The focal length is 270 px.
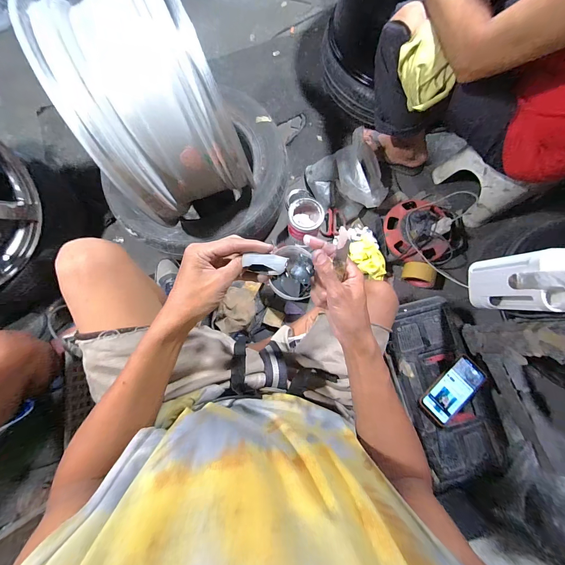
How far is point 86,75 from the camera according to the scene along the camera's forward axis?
0.432 meters

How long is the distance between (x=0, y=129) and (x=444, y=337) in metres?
1.787

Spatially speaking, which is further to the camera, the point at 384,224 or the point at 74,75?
the point at 384,224

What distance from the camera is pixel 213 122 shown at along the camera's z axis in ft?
1.600

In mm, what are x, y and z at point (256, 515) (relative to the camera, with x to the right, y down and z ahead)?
(-21, 185, 214)

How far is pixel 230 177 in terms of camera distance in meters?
0.592

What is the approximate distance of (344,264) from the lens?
0.380 m

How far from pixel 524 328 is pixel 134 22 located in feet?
2.789

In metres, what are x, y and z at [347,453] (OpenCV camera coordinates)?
(0.086, 0.226, 0.358)

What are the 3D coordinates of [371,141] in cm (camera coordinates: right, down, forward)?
(30.9, -48.9, 93.3)

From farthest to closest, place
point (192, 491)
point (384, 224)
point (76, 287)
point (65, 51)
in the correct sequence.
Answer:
1. point (384, 224)
2. point (65, 51)
3. point (76, 287)
4. point (192, 491)

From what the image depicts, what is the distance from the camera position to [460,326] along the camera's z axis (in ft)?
2.347

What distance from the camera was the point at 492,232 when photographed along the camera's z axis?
912 millimetres

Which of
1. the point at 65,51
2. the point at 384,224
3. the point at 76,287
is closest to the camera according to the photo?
the point at 76,287

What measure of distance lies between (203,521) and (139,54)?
2.033 feet

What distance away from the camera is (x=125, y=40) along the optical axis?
1.409ft

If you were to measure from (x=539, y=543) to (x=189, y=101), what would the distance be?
3.523 feet

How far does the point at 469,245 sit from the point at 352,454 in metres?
0.801

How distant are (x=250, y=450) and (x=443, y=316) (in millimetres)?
590

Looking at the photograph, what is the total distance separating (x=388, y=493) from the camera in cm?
28.6

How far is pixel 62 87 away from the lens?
1.383ft

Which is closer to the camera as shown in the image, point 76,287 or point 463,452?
point 76,287

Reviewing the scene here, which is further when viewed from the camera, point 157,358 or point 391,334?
point 391,334
